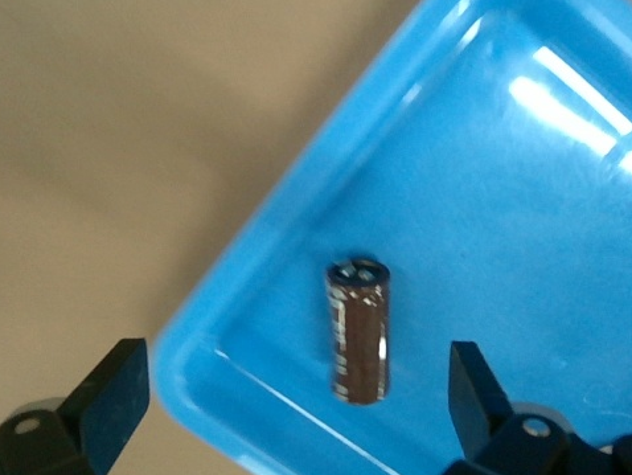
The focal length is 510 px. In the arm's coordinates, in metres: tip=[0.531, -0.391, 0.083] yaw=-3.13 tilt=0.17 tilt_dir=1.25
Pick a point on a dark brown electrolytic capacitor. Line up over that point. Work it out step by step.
Dark brown electrolytic capacitor: at (360, 332)
Spot straight below the gripper: (319, 261)
Offset right in the picture ≈ 0.019 m
Offset up in the picture ≈ -0.020 m
Picture right, in the arm's axes = (cos(yaw), sin(yaw)) = (cos(-3.13), sin(-3.13)) = (-1.000, -0.012)
Picture up, in the arm's axes = (-sin(yaw), cos(yaw)) = (0.012, -1.000)
Move = offset right · picture right + offset up · picture up = 0.019 · (-1.000, -0.012) + (-0.020) · (0.012, -1.000) = (-0.019, 0.020) m
Target = tip + move = (0.531, -0.391) + (-0.019, 0.020) = (0.512, -0.371) m
Length of the move = √((-0.019)² + 0.020²) = 0.028 m
Lined up already (within 0.02 m)? 0.028 ≥ 0.02, so no
